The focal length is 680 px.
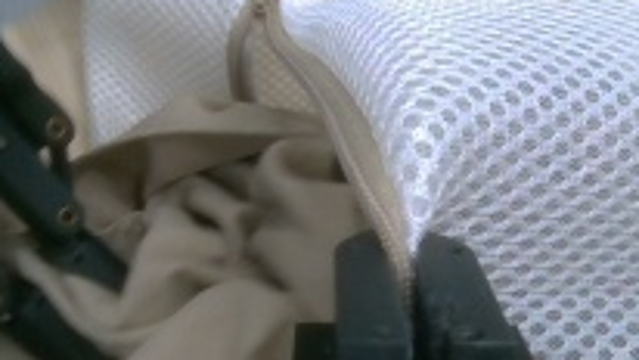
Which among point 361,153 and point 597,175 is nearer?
point 361,153

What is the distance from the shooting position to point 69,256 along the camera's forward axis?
182 millimetres

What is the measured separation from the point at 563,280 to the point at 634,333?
2.4 cm

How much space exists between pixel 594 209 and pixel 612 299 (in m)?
0.024

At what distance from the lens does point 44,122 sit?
16.8cm

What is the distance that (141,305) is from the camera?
0.186 metres

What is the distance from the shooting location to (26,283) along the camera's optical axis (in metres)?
0.174

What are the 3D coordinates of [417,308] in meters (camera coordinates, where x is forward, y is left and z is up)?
(0.089, -0.013, -0.017)

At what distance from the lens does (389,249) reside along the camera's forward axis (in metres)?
0.105

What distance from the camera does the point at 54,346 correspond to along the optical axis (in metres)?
0.178

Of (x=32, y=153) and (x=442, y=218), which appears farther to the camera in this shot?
(x=32, y=153)

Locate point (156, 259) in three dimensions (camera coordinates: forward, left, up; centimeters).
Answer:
(19.2, 4.6, -2.3)

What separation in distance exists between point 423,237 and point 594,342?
7.5 cm

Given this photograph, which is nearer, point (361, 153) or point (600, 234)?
point (361, 153)

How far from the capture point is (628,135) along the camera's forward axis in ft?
0.532

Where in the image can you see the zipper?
(299,66)

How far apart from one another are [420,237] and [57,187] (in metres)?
0.106

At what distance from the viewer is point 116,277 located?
0.617 feet

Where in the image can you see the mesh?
(637, 113)
